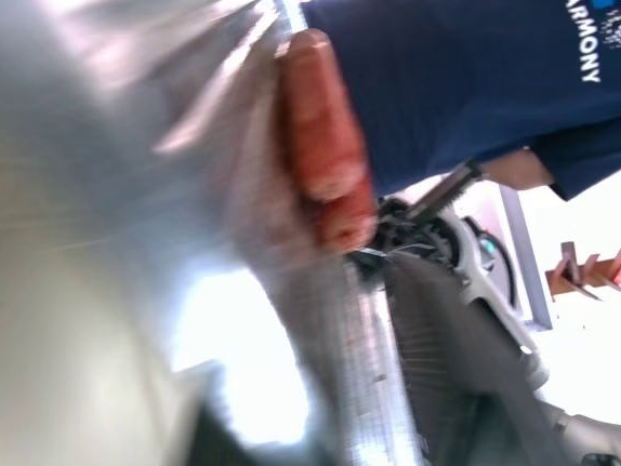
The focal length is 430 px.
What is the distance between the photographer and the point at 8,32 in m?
0.068

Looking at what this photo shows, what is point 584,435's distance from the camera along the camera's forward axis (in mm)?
333

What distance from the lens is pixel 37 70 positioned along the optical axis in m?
0.077

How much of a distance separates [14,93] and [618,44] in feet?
2.372

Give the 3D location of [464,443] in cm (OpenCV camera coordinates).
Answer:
(2.3, 3.2, 6.4)

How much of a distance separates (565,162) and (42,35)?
0.782 m

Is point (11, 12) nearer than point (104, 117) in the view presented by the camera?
Yes

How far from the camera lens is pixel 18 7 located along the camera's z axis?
6.8 centimetres

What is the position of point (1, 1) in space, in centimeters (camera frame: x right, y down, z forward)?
(-4.9, -3.7, 6.6)

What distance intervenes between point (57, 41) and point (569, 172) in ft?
2.576

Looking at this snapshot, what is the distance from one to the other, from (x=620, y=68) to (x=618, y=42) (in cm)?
3.6

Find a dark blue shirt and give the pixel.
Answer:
(471,63)

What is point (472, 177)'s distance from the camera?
223mm

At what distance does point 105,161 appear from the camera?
3.54 inches

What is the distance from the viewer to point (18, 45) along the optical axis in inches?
2.77

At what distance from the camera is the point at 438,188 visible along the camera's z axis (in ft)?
0.759
